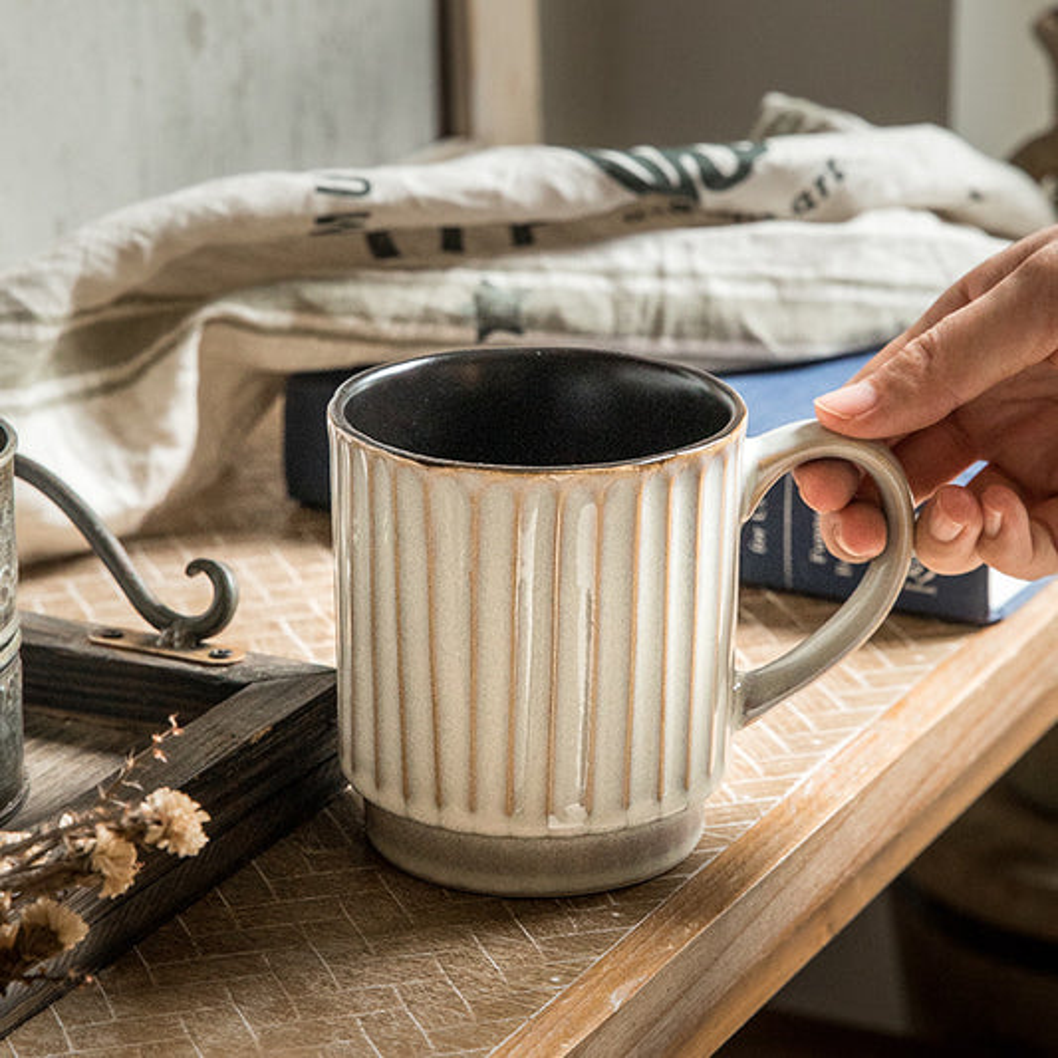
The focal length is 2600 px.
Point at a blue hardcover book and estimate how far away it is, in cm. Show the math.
Position in the image: (798, 530)
Edges: (723, 376), (969, 622)
Size in pixels = √((969 - 723)² + (622 - 376)²) = 348 px
Physical size ≈ 9.5 cm
Distance from the camera = focal length × physical size / size in pixels = 2600 × 9.5 / 348 = 71.0 cm
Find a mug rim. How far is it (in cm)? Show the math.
Position in the image: (534, 469)
Edges: (328, 405), (745, 413)
Size in pixels = √((745 - 328)² + (413 - 405)²) = 417 px
Physical size ≈ 8.6 cm
Distance from the camera = focal length × physical size / size in pixels = 2600 × 8.6 / 417 = 53.6 cm
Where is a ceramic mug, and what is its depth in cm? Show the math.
Position in the image: (558, 606)
Edges: (479, 888), (630, 356)
Size in pixels = √((630 - 479)² + (888 - 356)²) = 553 px
Physical size ≈ 11.2 cm
Distance from the camera = focal length × physical size / size in pixels = 2600 × 11.2 / 553 = 52.7 cm
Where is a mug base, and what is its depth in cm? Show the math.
Position in the image: (534, 856)
Edges: (376, 848), (685, 856)
Size in pixels = √((685 - 376)² + (856 - 848)²) = 309 px
Physical size ≈ 6.5 cm
Distance from the camera = focal length × physical size / size in pixels = 2600 × 6.5 / 309 = 54.7 cm
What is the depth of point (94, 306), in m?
0.745
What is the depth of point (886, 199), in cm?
85.0
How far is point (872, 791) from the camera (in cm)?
60.5
